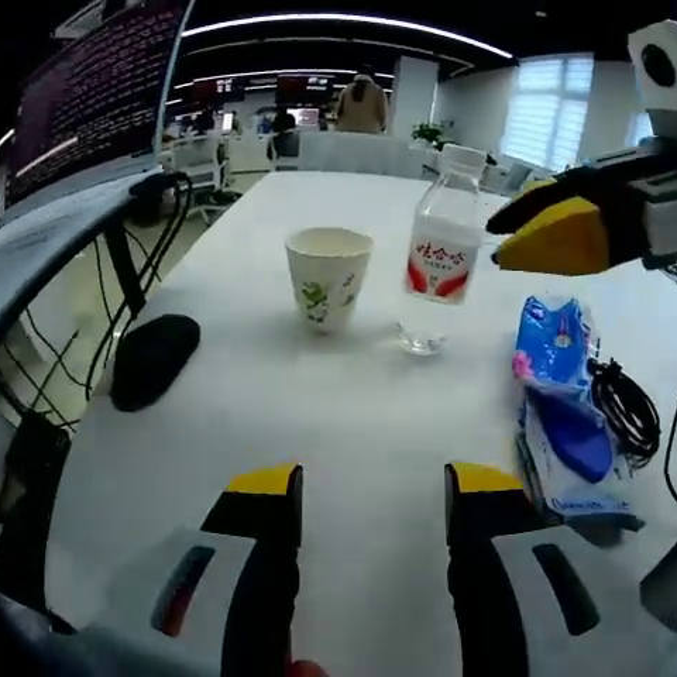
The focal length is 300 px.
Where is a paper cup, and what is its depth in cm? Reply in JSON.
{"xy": [329, 257], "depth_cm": 21.3}
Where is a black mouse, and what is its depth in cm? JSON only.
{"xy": [154, 353], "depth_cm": 19.0}
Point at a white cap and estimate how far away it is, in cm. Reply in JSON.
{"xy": [467, 161], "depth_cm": 16.7}
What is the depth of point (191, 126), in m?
2.098
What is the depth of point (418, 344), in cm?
26.2
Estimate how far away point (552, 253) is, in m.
0.098
